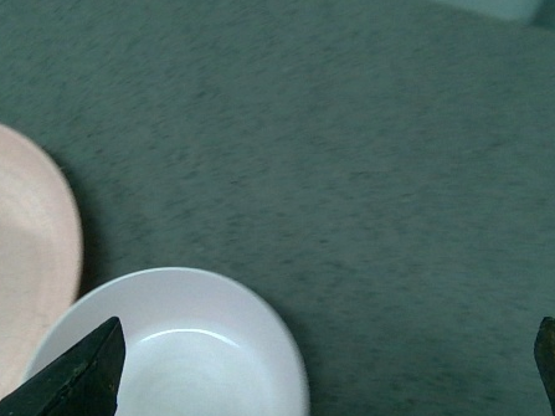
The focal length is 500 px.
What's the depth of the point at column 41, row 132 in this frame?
0.341 m
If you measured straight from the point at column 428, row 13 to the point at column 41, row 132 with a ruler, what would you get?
0.306 m
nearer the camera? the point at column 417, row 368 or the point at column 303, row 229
the point at column 417, row 368
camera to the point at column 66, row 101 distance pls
0.356 m
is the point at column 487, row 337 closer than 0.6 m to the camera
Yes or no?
yes
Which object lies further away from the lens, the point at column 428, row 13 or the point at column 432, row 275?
the point at column 428, row 13
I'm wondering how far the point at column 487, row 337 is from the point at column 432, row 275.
0.043 m
